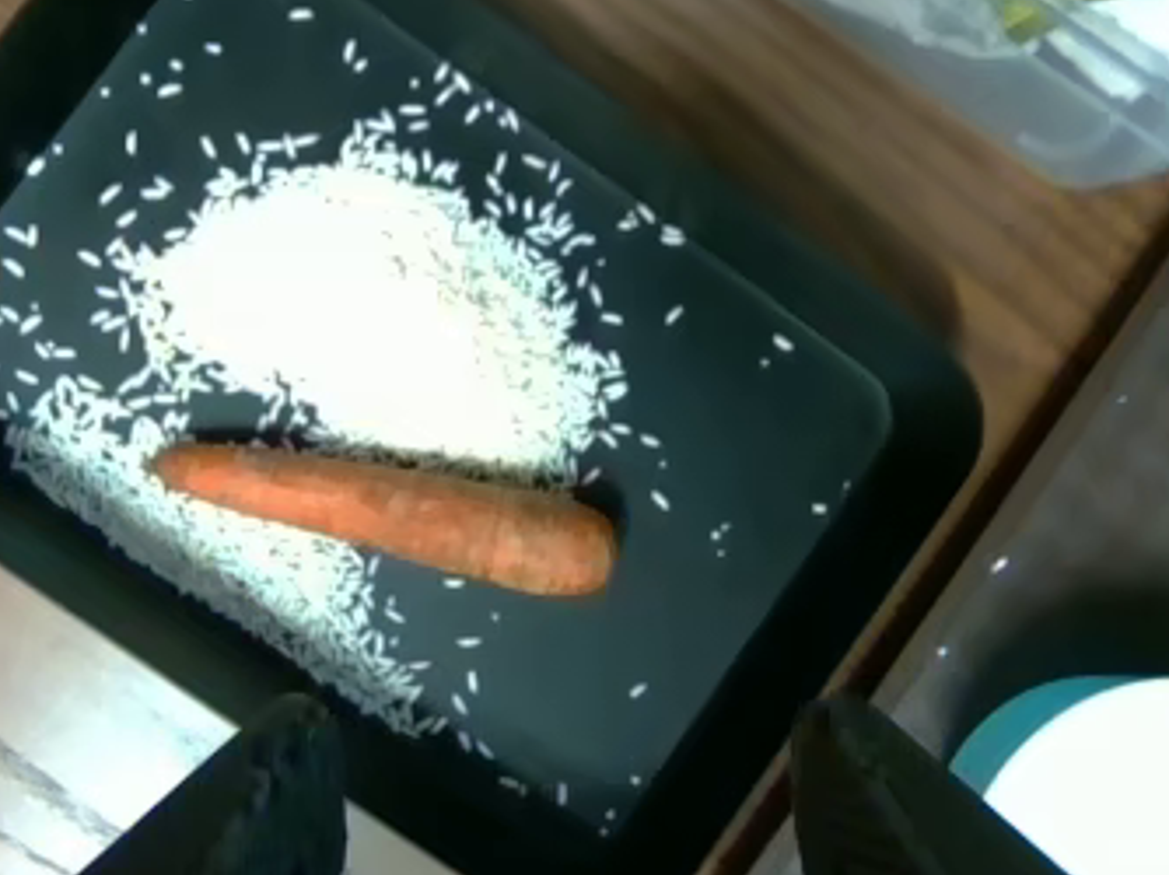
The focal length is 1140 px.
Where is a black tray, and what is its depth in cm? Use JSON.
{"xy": [733, 610], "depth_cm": 33.6}
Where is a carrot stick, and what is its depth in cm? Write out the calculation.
Position in the image: (523, 540)
Opposite edges: (155, 466), (612, 558)
Size in pixels = sqrt((612 - 155)**2 + (558 - 466)**2) = 466 px
Real size ~ 12.7 cm
Distance = focal length * real size / size in pixels = 1140 * 12.7 / 466 = 31.1 cm
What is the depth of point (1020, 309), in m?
0.349
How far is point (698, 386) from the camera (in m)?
0.336
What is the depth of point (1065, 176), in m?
0.340
